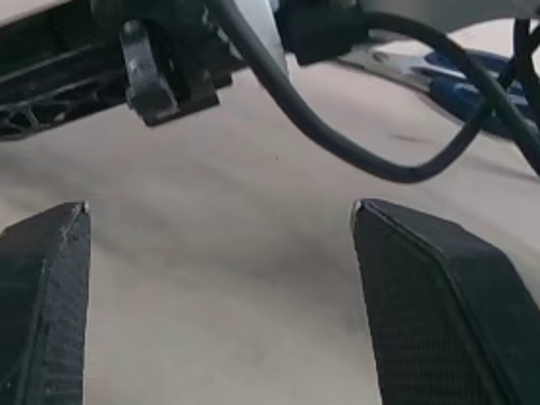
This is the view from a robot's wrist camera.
Estimate depth: the surface at (257, 45). Give it in inches.

8.3 inches

farther from camera: the surface at (151, 20) or the surface at (31, 375)?

the surface at (151, 20)

Is the surface at (282, 303) or the surface at (99, 60) the nearer one?

the surface at (99, 60)

Give me the depth of the surface at (62, 35). Give it in inches.

9.3 inches

